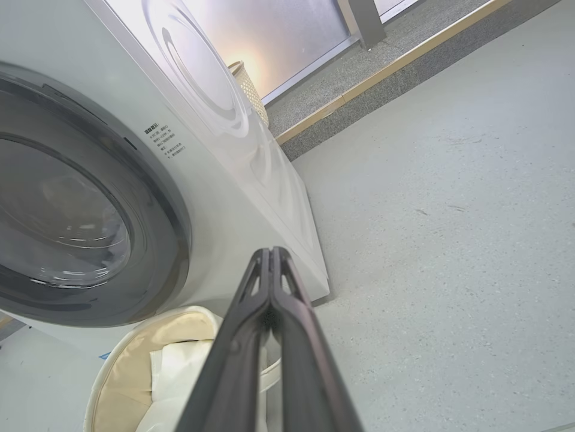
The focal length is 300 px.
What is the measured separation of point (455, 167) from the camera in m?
0.729

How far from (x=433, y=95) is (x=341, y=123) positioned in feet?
1.015

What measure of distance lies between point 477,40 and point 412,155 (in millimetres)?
523

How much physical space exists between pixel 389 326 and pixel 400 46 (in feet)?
3.187

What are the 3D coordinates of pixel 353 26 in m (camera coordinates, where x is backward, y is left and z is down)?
(-1.174, -0.260, -0.756)

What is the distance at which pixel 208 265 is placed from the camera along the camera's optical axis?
1.779 ft

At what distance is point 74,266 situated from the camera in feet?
1.795

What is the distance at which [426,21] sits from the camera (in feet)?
3.507

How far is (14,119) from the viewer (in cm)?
32.5

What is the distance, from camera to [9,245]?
0.509 m

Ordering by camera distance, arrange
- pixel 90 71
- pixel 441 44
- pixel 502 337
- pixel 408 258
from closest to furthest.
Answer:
pixel 90 71
pixel 502 337
pixel 408 258
pixel 441 44

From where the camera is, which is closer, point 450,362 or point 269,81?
point 450,362

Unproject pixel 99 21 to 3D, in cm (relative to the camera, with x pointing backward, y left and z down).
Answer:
(-30.3, 20.7, -21.4)

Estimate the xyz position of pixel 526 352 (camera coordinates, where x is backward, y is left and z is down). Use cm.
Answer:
(-42.1, -33.7, 19.3)

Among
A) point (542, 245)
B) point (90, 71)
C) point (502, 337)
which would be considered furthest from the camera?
point (542, 245)

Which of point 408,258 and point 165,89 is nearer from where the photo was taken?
point 165,89

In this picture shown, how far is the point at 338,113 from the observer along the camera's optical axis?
108.9cm

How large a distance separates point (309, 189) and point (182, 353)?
2.003 feet

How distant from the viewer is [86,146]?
345 mm

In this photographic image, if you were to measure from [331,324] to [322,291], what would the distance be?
67mm

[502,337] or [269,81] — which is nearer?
[502,337]

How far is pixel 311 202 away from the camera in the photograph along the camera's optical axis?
3.069ft

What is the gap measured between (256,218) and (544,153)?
0.618 metres
